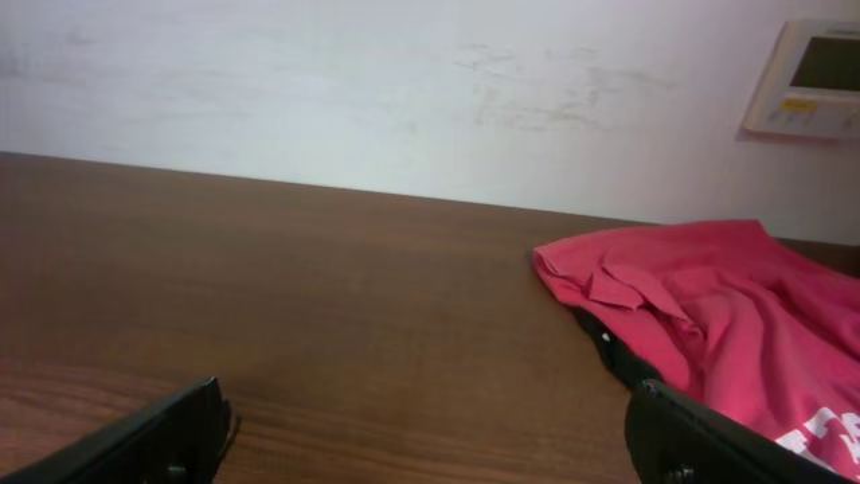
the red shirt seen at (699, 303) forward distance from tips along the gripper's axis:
25.1 cm
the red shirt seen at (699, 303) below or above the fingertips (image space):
above
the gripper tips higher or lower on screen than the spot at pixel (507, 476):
higher
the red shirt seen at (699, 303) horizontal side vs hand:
right
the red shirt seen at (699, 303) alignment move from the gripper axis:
23.7 cm to the right, 13.5 cm down
